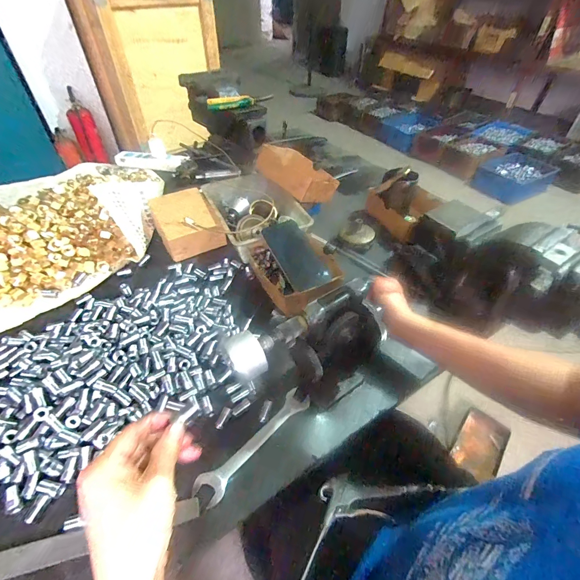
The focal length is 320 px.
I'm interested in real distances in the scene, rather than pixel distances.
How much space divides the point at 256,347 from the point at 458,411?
3.341 feet

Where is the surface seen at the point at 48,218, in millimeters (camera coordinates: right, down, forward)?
(-500, -148, 667)

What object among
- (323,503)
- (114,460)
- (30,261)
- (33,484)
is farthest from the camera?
(30,261)

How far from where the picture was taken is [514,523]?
21.8 cm

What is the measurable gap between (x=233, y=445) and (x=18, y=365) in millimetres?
350

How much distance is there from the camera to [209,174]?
0.900m

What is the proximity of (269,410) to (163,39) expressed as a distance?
2022 mm

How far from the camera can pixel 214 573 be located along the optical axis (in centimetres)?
74.8

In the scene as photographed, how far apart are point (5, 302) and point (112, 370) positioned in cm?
30.5

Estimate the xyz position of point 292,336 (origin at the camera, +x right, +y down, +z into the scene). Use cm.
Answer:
(0.2, 5.0, 34.3)

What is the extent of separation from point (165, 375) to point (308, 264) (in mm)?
305

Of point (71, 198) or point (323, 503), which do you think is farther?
point (71, 198)

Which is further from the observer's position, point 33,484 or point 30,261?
point 30,261

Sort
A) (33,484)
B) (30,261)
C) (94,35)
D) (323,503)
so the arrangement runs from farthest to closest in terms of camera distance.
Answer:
(94,35) → (30,261) → (323,503) → (33,484)

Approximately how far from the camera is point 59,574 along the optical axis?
32.1 cm

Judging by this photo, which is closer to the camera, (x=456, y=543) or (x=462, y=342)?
(x=456, y=543)

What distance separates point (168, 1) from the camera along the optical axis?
1584mm

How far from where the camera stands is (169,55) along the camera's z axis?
1.669 m

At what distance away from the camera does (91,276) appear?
0.629 metres

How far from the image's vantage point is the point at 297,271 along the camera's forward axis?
1.934 ft

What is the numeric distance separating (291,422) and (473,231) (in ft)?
1.447

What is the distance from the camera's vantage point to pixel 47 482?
0.373 m

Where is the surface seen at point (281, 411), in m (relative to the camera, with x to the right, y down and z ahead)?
(-0.011, 0.167, 0.443)
